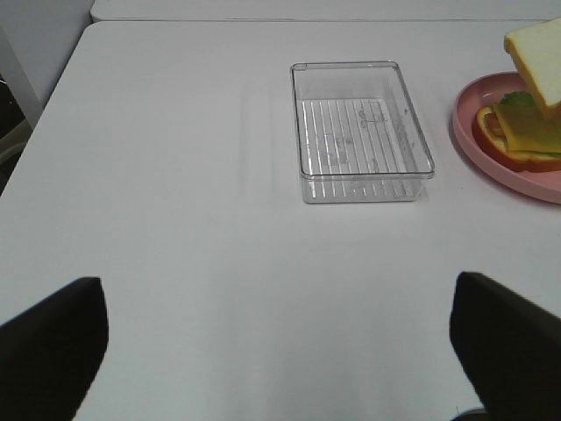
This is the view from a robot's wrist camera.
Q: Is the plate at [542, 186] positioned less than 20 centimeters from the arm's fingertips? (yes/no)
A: No.
